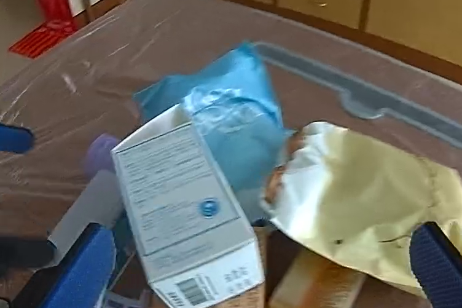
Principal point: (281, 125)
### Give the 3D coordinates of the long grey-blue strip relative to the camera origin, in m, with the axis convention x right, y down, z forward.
(0.088, -0.025, 0.331)

